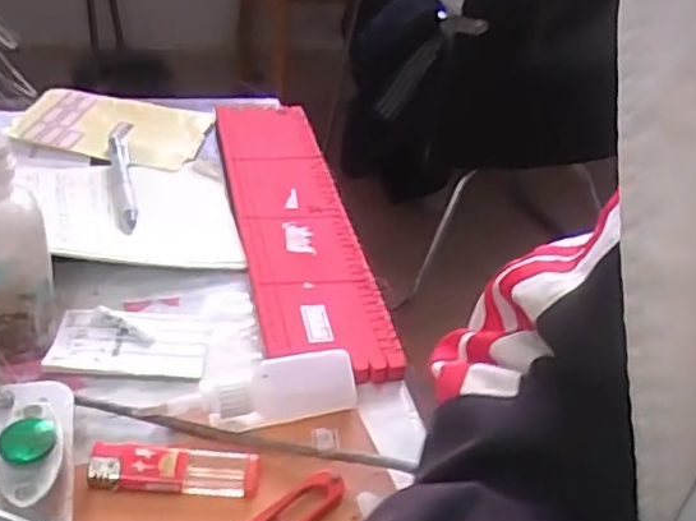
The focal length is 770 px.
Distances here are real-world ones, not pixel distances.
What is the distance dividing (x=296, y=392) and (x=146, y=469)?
0.296 feet

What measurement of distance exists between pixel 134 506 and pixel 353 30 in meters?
1.418

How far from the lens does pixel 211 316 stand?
488 mm

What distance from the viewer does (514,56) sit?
121.2 cm

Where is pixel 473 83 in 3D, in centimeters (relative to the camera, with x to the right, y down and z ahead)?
(20.0, -28.3, 122.4)

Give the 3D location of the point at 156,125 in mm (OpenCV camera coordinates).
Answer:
(-167, -118, 672)

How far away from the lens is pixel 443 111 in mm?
1253

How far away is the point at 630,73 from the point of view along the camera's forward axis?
0.229 meters

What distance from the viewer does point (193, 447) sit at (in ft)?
1.308

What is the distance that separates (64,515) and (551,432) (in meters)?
0.215

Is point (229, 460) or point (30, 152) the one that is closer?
point (229, 460)

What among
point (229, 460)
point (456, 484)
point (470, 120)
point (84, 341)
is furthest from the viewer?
point (470, 120)

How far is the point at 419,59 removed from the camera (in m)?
1.184

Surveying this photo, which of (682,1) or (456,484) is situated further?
(456,484)

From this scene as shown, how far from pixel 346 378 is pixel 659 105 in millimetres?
255

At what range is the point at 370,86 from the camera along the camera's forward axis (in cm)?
127.1

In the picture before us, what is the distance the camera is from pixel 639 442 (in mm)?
237

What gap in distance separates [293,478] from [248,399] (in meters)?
0.052

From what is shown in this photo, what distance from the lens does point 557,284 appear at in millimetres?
288

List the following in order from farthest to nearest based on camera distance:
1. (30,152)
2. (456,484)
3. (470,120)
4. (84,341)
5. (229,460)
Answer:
(470,120), (30,152), (84,341), (229,460), (456,484)

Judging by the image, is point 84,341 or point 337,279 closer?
point 84,341

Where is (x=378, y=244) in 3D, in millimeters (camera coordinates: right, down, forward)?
(72, -37, 1796)

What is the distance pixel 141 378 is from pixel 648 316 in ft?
0.989
